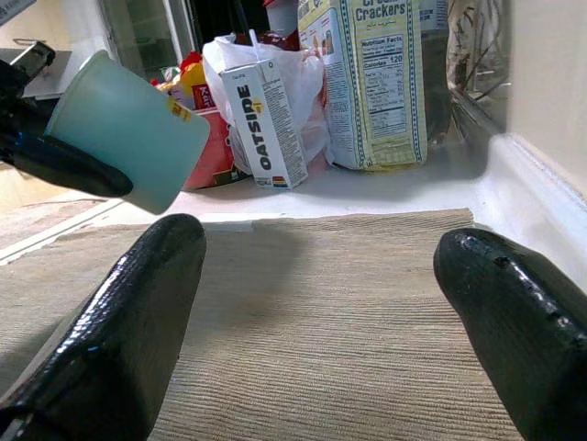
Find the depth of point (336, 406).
approximately 4.2 in
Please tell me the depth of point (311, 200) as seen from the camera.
approximately 11.8 in
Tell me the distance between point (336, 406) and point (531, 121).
approximately 6.9 in
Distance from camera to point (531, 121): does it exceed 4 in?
yes
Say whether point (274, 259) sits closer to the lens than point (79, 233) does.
yes
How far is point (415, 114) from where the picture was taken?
approximately 13.0 in
